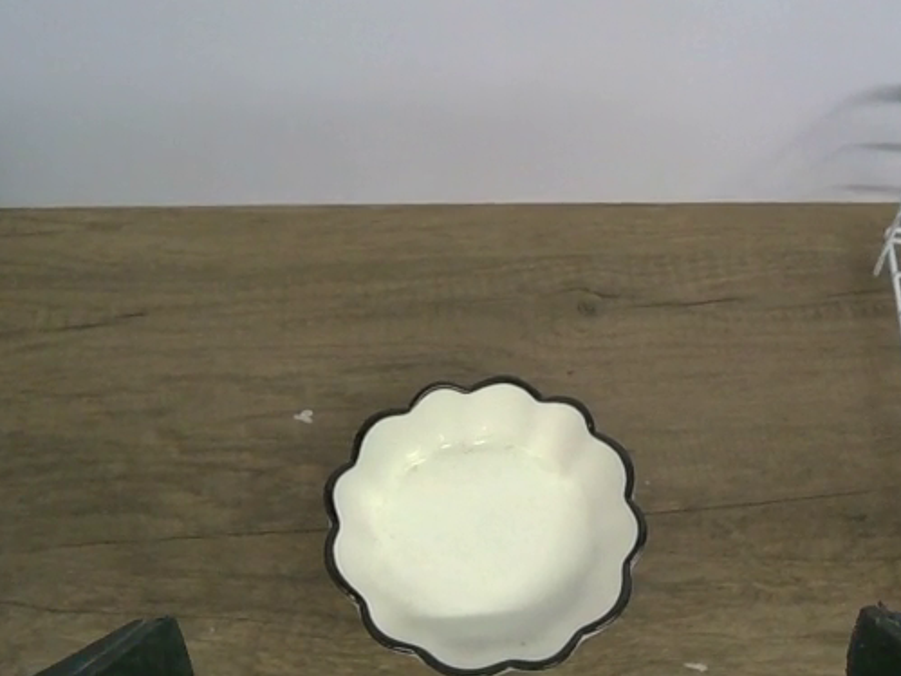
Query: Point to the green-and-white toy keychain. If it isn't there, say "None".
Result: None
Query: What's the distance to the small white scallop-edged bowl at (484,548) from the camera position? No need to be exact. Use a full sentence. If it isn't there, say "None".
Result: In camera coordinates, the small white scallop-edged bowl at (484,548) has a depth of 13 in.
